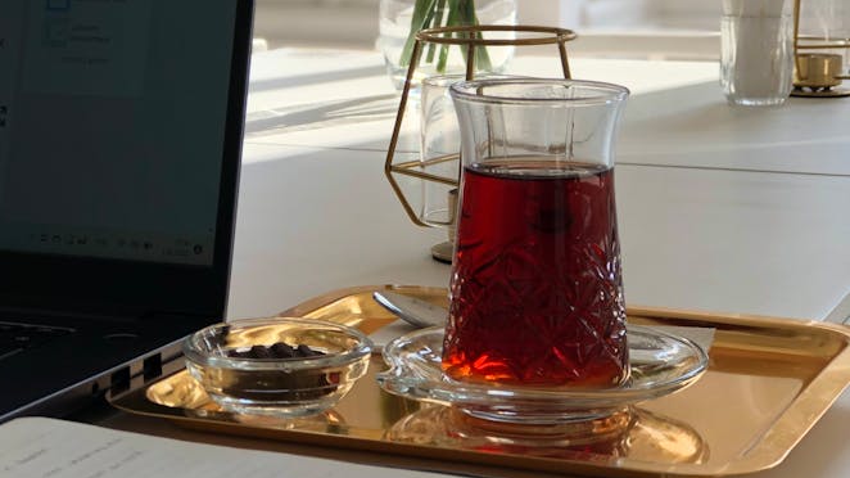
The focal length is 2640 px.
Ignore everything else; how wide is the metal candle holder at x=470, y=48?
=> Maybe 10.0 centimetres.
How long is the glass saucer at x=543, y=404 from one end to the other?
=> Probably 11.9 centimetres.
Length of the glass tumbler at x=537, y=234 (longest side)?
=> Around 11.3 centimetres, longest side.
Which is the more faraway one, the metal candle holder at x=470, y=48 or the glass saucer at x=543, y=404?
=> I'd go with the metal candle holder.
